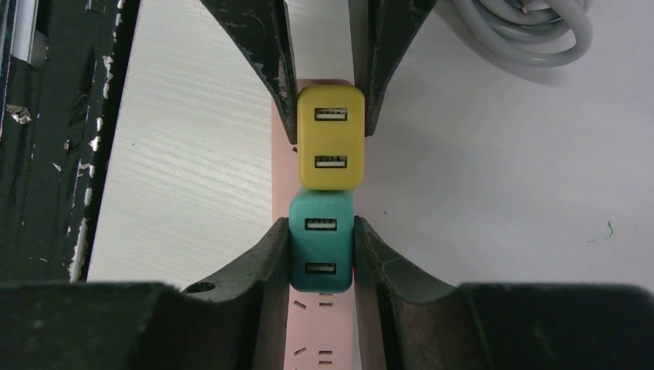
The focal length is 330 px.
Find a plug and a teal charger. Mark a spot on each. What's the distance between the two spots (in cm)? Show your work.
Plug: at (330, 103), depth ≈ 12.4 cm
Teal charger: at (321, 213), depth ≈ 12.8 cm
Difference across the image ≈ 4.1 cm
Depth difference = 12.8 - 12.4 = 0.4 cm
Total distance = sqrt(difference across the image^2 + depth difference^2) = sqrt(4.1^2 + 0.4^2) = 4.1 cm
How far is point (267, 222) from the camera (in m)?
0.21
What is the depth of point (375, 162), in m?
0.20
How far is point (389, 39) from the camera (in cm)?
10.3
